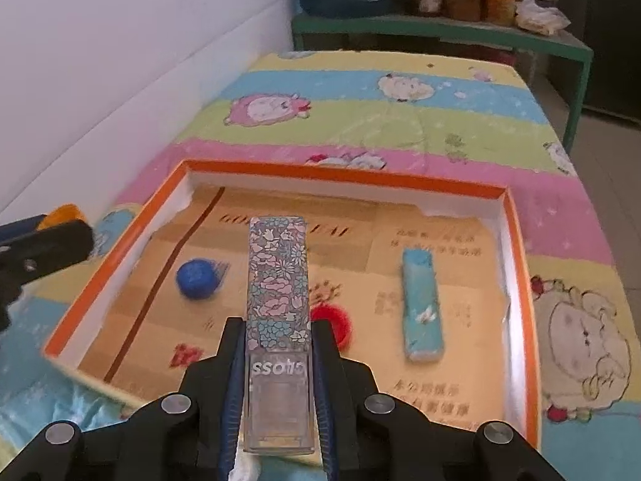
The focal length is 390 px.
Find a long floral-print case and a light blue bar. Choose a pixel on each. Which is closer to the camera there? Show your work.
Long floral-print case: at (278, 302), depth ≈ 11.8 cm
Light blue bar: at (422, 305), depth ≈ 23.3 cm
Depths: 11.8 < 23.3
Closer: long floral-print case
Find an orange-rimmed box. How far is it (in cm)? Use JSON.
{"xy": [514, 239], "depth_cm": 24.6}
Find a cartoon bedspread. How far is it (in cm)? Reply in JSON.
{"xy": [589, 339], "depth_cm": 20.2}
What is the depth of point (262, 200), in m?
0.35
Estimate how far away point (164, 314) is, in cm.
26.7
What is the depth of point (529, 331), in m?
0.19
